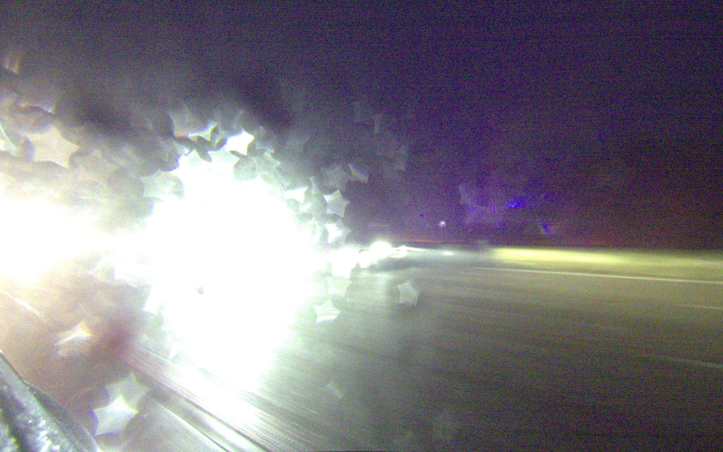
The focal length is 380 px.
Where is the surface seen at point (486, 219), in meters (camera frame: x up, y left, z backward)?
(0.38, -9.36, -26.90)

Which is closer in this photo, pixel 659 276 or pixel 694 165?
pixel 659 276

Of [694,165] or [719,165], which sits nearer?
[719,165]

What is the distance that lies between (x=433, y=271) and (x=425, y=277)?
1.55 m

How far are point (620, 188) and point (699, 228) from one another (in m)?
15.0

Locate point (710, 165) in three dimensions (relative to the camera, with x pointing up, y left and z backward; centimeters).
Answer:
(443, -2739, -2905)

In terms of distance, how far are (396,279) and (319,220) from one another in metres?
58.9

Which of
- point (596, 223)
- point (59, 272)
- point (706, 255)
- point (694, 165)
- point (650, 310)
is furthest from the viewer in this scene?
point (694, 165)

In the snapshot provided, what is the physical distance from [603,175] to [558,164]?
2542mm

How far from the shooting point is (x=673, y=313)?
631cm

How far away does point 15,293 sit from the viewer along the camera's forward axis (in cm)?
947

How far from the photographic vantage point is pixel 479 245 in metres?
27.1

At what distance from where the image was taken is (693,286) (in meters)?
9.07

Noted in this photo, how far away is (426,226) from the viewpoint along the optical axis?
30099mm

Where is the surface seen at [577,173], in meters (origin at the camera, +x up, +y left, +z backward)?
(3.08, -13.63, -23.17)

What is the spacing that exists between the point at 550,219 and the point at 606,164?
172 inches

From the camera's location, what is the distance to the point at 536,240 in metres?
24.7

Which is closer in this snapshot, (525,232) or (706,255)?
(706,255)

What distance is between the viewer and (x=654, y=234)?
3215cm

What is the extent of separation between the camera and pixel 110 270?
15261 mm

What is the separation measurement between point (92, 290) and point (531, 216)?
78.7ft

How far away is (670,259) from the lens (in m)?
10.7

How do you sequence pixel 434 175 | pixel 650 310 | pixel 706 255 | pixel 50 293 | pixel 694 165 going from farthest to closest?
pixel 434 175, pixel 694 165, pixel 706 255, pixel 50 293, pixel 650 310
